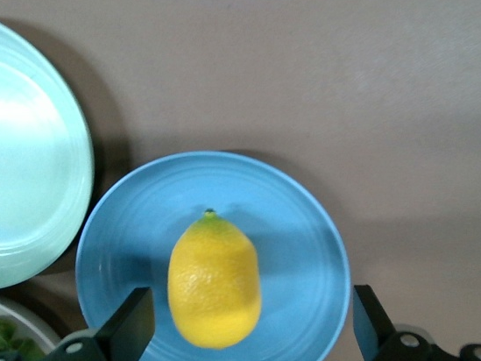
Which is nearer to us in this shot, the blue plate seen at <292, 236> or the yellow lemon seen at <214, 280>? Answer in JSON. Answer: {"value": "yellow lemon"}
